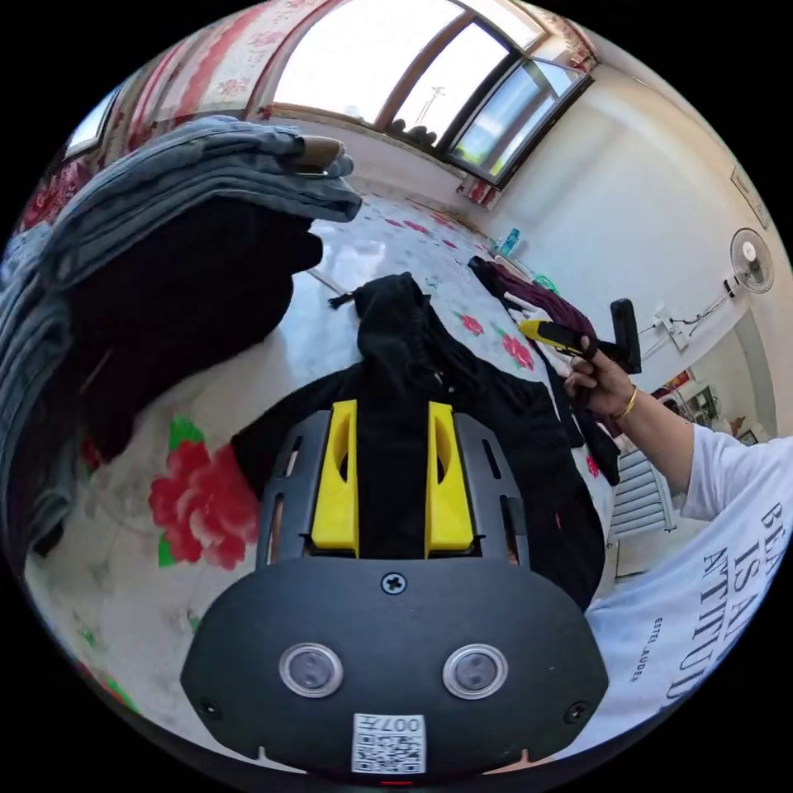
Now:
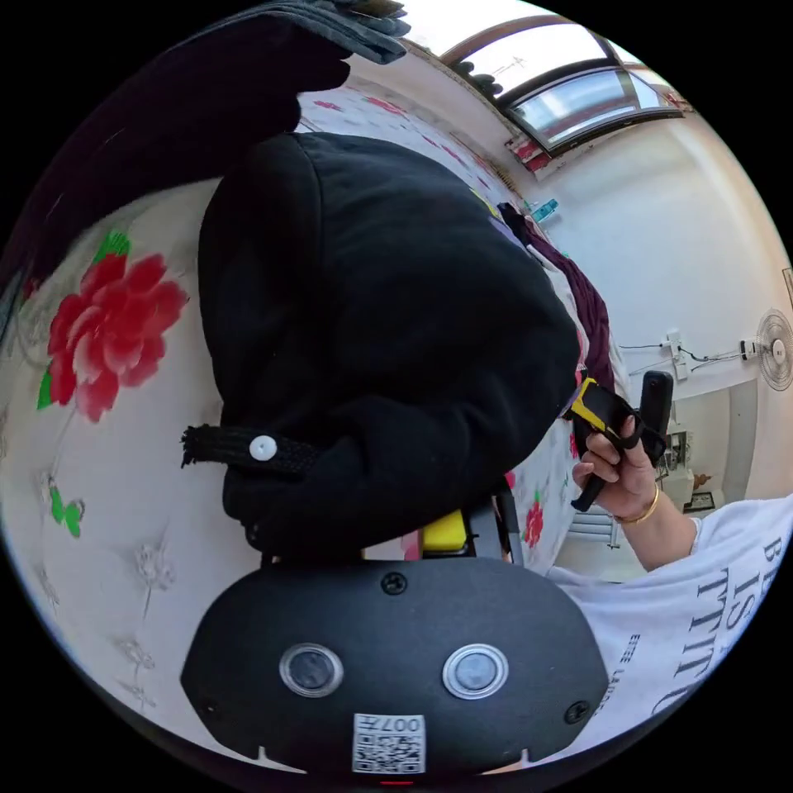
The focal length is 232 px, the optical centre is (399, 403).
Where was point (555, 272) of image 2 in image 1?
[535, 311]
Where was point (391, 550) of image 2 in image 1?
hidden
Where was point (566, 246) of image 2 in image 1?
[540, 266]
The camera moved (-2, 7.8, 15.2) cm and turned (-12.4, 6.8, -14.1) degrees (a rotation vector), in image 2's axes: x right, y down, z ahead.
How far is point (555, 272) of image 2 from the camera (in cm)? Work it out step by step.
In image 1: (535, 311)
Lens distortion: too large to triangulate
Depth by eye ≈ 73.6 cm
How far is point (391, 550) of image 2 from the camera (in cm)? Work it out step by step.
In image 1: hidden, so can't triangulate
Depth by eye ≈ 18.6 cm
